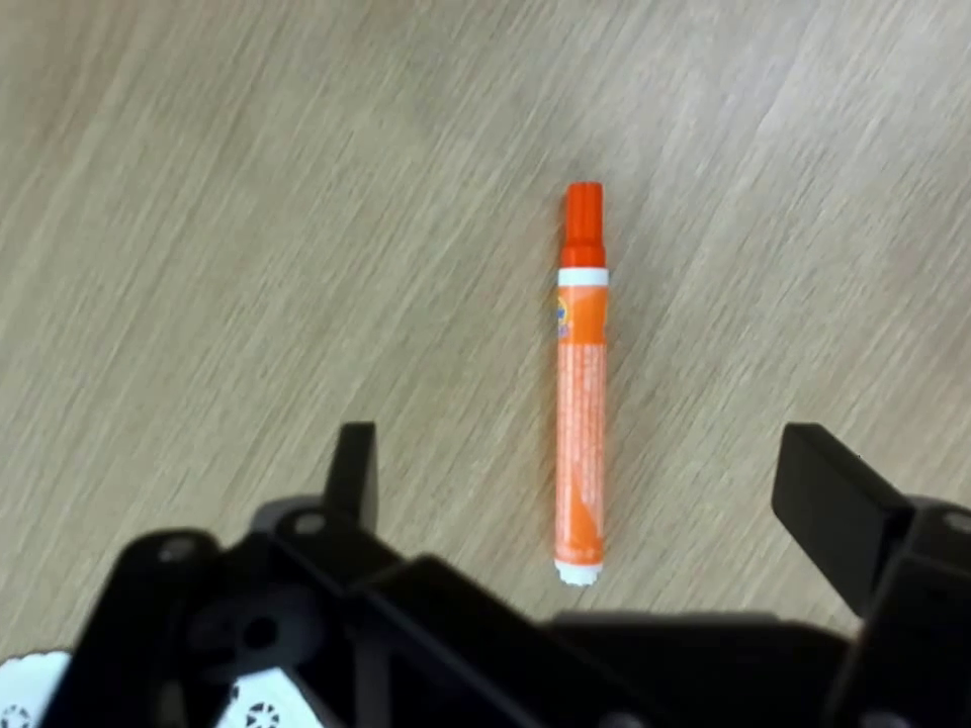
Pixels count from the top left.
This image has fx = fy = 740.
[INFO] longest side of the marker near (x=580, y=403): 13 centimetres
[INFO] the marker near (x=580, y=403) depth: 24 centimetres
